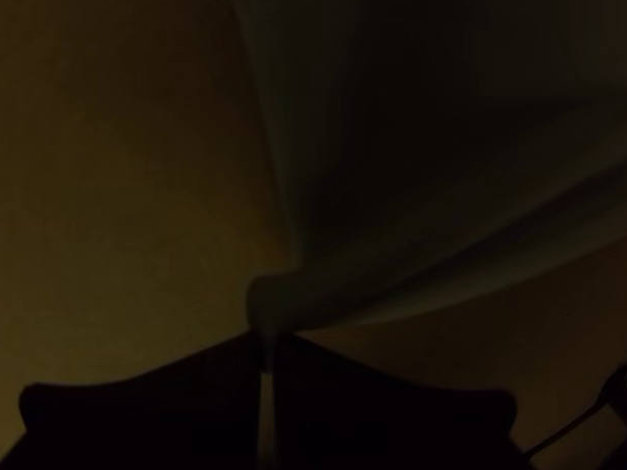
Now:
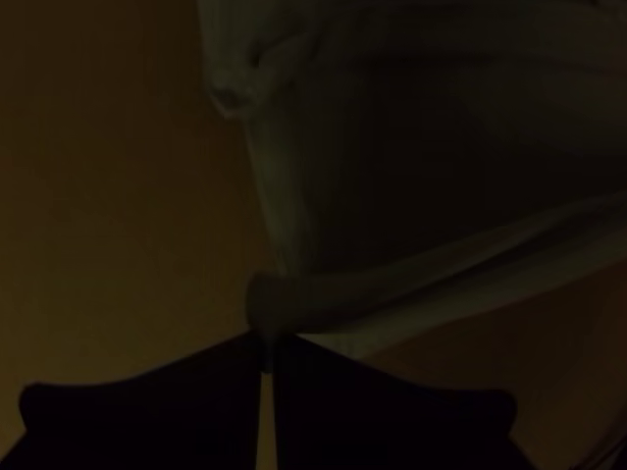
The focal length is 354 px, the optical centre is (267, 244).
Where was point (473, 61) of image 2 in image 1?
out of view
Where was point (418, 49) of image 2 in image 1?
out of view
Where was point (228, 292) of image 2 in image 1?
out of view
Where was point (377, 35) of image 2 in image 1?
out of view
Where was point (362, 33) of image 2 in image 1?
out of view
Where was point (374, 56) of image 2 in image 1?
out of view
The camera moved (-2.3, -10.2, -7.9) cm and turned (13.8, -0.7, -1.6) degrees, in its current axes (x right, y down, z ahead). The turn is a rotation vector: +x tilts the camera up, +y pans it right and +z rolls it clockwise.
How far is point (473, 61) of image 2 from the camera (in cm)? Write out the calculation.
Match in image 1: out of view, so can't triangulate
Depth ≈ 16.2 cm
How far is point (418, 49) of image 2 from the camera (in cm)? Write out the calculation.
Match in image 1: out of view, so can't triangulate
Depth ≈ 16.3 cm
